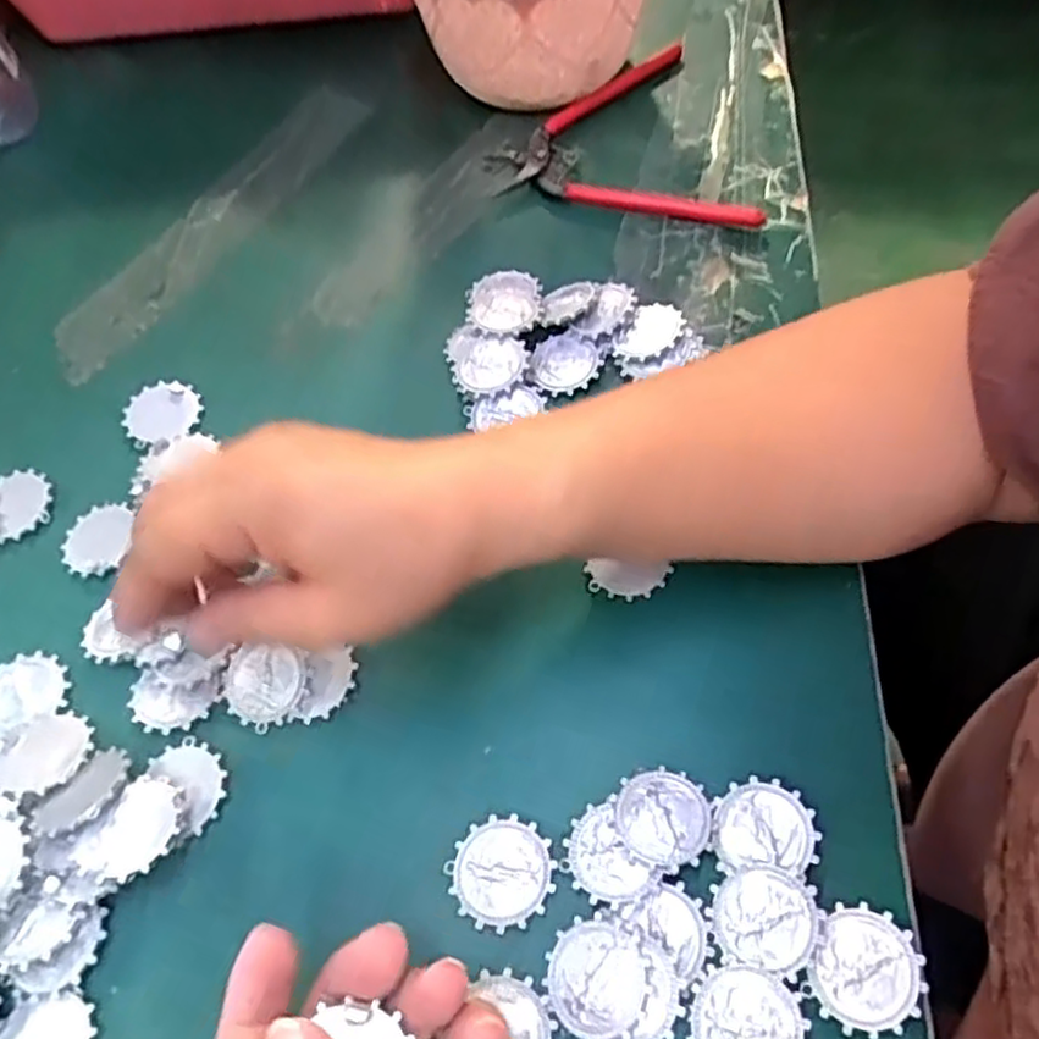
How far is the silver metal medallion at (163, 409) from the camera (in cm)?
37.7
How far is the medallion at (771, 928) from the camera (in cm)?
25.4
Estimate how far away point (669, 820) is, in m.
0.270
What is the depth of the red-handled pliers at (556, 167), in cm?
44.9
